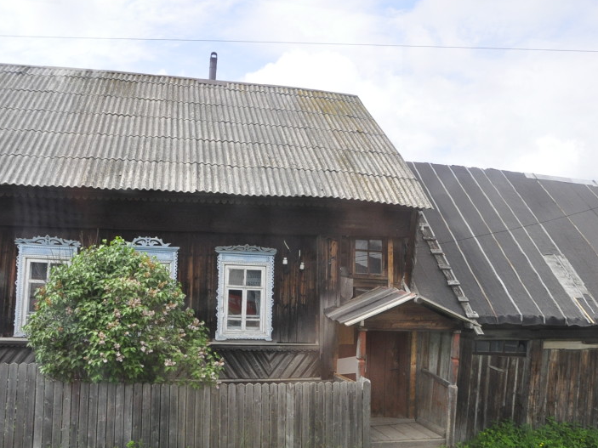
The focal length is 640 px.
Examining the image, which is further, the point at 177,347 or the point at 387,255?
the point at 387,255

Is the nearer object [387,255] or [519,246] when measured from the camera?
[387,255]

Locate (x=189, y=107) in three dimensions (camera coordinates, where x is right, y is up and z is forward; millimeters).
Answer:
(-2219, 2372, 13019)

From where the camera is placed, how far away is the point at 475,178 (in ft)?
52.5

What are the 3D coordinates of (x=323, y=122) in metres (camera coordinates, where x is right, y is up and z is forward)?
(0.52, 2.12, 13.23)

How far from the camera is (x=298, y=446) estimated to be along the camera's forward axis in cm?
834

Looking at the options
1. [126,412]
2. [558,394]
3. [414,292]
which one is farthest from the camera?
[558,394]

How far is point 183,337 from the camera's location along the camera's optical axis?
8.80 m

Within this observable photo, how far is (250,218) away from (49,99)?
5.06 meters

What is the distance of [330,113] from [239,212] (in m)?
4.20

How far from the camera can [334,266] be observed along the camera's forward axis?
10781mm

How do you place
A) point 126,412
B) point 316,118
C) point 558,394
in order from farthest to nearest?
point 316,118 > point 558,394 > point 126,412

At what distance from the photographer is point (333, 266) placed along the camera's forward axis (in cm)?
1078

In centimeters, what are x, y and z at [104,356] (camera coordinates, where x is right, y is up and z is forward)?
(-228, -156, 772)

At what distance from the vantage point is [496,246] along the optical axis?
1326cm

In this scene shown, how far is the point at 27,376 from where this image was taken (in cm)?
801

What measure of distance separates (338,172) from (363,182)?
19.5 inches

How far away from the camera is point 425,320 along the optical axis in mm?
9754

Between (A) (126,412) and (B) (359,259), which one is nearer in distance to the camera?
(A) (126,412)

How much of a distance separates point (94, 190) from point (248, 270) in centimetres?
274

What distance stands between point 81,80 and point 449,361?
30.9 feet

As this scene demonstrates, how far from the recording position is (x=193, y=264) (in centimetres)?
1056

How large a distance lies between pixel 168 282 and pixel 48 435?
7.39ft
